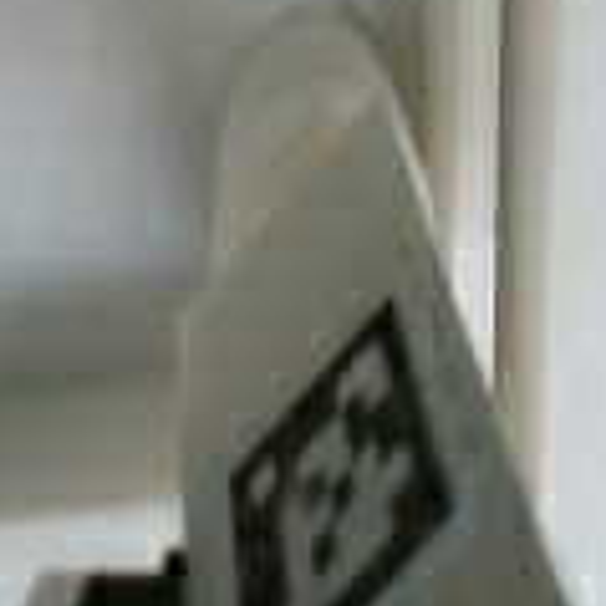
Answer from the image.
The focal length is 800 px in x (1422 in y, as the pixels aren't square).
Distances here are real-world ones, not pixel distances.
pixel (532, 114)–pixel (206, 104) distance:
0.055 m
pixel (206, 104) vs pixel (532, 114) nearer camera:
pixel (532, 114)
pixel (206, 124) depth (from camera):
0.138 m
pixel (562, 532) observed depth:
0.130 m
